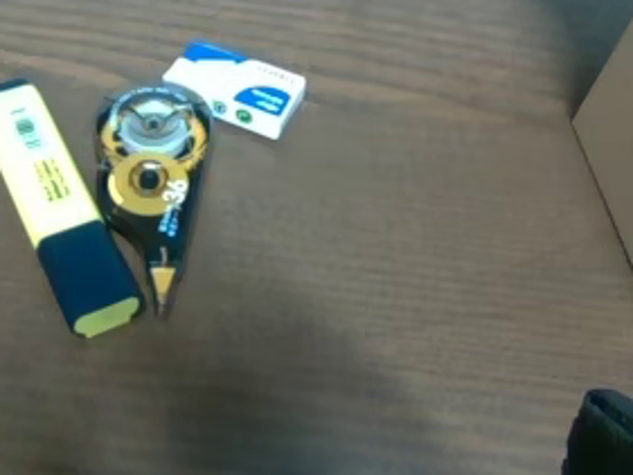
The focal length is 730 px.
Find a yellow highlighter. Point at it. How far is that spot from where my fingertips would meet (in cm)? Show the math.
Where the fingertips would meet: pixel (218, 428), depth ≈ 9.5 cm
Yellow highlighter: pixel (93, 282), depth ≈ 23.6 cm
Ahead = object depth - fingertip depth = 23.6 - 9.5 = 14.1 cm
Right of the fingertips ≈ -4.2 cm
Down from the fingertips ≈ 0.2 cm
Straight-line distance = √(ahead² + right² + down²) = √(14.1² + (-4.2)² + 0.2²) = 14.7 cm
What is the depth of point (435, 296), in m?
0.259
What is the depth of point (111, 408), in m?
0.223
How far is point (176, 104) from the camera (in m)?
0.291
